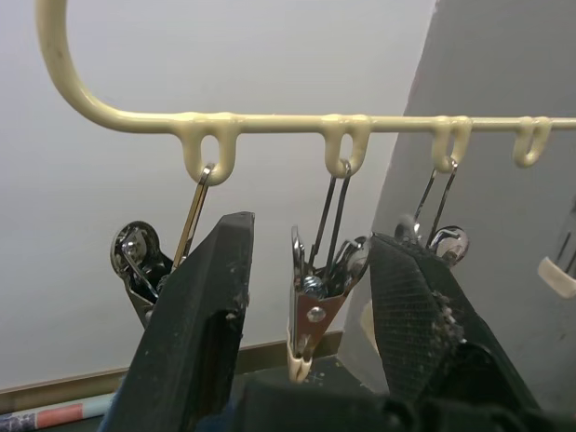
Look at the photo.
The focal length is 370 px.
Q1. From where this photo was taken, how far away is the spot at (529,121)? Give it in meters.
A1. 0.143 meters

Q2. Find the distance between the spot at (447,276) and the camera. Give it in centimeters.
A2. 7.7 centimeters

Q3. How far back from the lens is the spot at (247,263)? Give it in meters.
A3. 0.076 meters

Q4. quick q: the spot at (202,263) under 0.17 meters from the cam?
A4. yes

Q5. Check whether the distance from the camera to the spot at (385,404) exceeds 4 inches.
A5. no

